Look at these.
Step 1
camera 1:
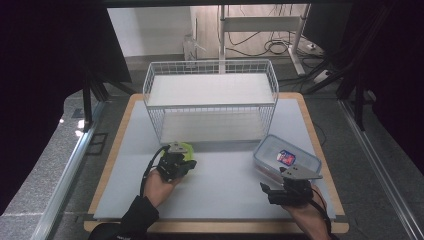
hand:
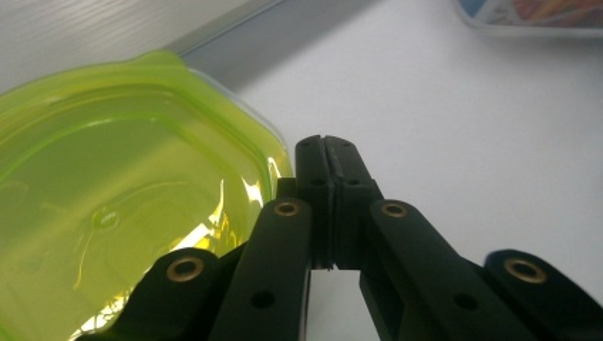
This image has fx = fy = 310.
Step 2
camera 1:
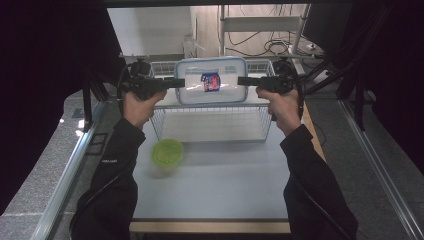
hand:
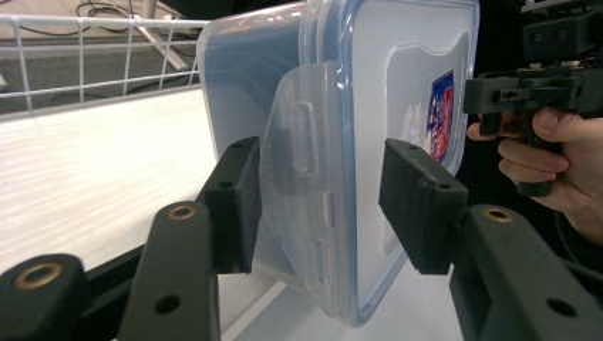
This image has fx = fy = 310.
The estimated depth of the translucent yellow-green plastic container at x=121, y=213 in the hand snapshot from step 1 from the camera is 14 cm.
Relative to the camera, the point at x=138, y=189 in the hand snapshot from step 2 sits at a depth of 37 cm.
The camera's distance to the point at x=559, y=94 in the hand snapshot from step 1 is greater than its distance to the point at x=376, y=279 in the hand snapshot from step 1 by 14 cm.
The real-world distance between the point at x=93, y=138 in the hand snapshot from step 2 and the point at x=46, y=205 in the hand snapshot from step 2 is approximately 11 cm.
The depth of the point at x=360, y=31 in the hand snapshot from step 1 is 22 cm.
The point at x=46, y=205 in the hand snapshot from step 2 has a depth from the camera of 32 cm.
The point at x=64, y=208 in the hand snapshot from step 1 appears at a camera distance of 13 cm.
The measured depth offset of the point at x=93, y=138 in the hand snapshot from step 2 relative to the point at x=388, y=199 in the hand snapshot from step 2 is 29 cm.
